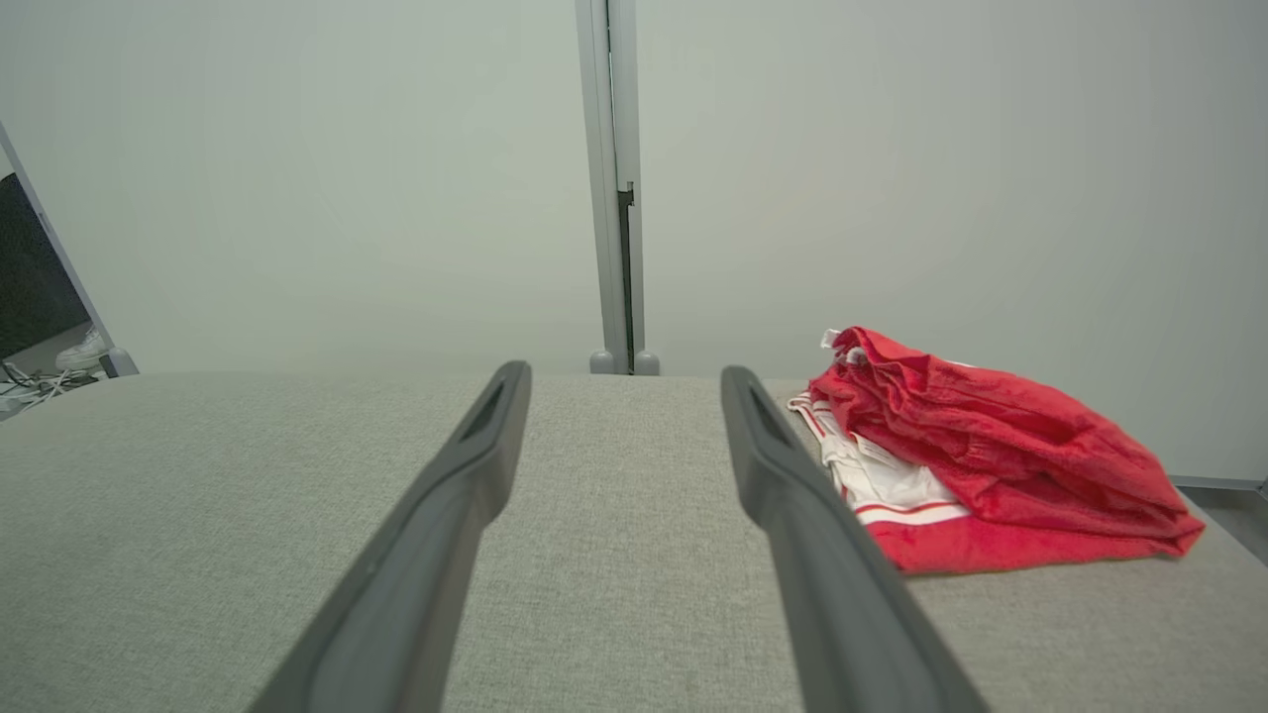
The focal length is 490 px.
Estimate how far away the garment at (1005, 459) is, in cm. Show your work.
Real span ≈ 10.9 cm
Edge pixels: (971, 570), (1030, 381)
Span in the image = sqrt((1030 - 971)^2 + (570 - 381)^2) = 198 px
Depth = focal length * real span / span in the image = 490 * 10.9 / 198 = 27.0 cm
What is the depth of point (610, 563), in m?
0.265
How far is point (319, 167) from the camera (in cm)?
69.6
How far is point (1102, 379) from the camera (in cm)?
68.4
